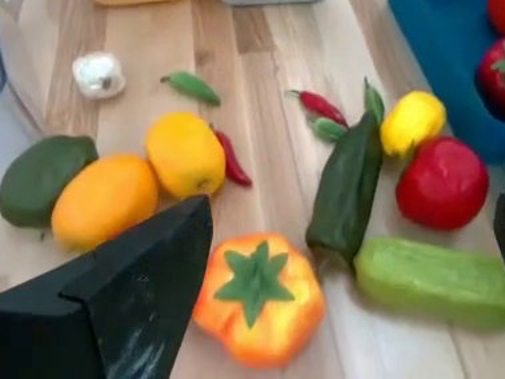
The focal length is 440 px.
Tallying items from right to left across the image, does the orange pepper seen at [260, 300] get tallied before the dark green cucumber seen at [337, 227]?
No
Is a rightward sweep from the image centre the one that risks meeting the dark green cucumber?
Yes
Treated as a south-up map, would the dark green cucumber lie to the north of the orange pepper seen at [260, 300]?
No
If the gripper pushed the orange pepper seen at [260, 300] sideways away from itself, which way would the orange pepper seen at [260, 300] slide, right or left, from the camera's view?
Left
